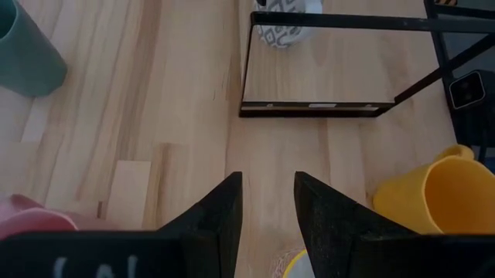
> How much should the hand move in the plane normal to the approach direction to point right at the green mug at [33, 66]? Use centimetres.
left: 25.8 and up: 3.9
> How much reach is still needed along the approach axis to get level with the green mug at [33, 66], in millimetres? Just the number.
199
